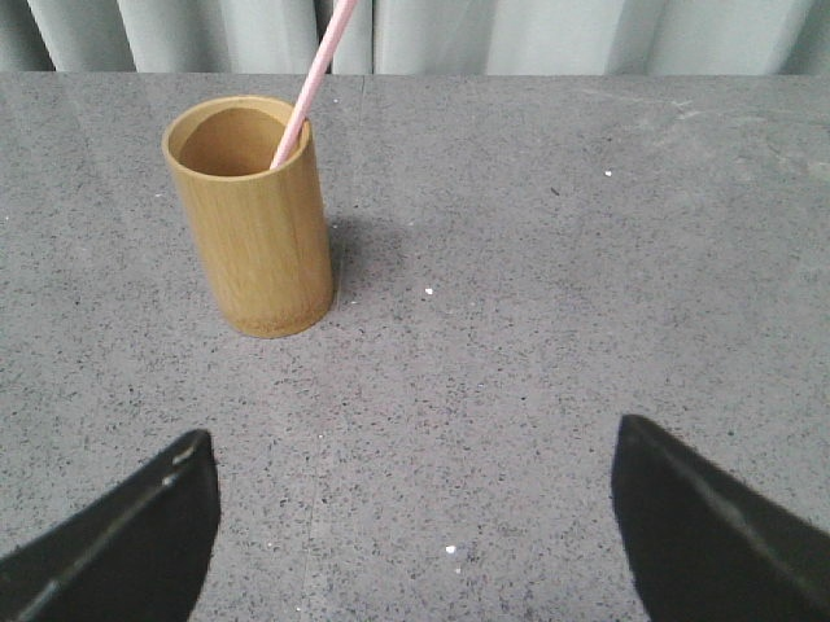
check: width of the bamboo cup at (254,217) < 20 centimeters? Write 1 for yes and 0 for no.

1

